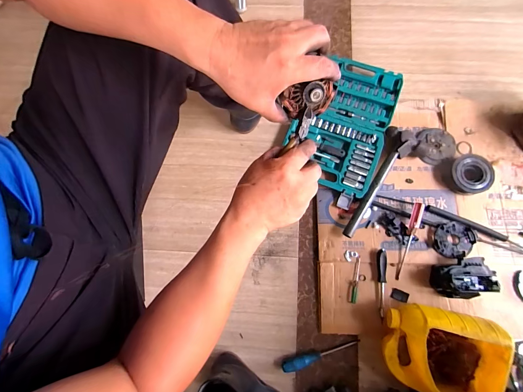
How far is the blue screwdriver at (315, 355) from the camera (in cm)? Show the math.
Edges: (281, 363), (356, 343)
Actual size across the line of sight ≈ 18.8 cm
Size in pixels = √((356 - 281)² + (363 - 343)²) = 78 px
Focal length ≈ 260 px
Depth = focal length · actual size / size in pixels = 260 · 18.8 / 78 = 62.7 cm
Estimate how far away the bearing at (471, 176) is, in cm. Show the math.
Edges: (448, 175), (494, 175)
Actual size across the line of sight ≈ 12.1 cm
Size in pixels = 494 - 448 = 46 px
Depth = focal length · actual size / size in pixels = 260 · 12.1 / 46 = 68.4 cm
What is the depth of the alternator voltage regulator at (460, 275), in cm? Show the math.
Edges: (430, 286), (496, 273)
Actual size across the line of sight ≈ 15.5 cm
Size in pixels = √((496 - 430)² + (286 - 273)²) = 67 px
Depth = focal length · actual size / size in pixels = 260 · 15.5 / 67 = 60.1 cm
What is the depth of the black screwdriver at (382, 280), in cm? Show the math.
Edges: (382, 248), (382, 320)
Actual size across the line of sight ≈ 17.4 cm
Size in pixels = 320 - 248 = 72 px
Depth = focal length · actual size / size in pixels = 260 · 17.4 / 72 = 62.8 cm
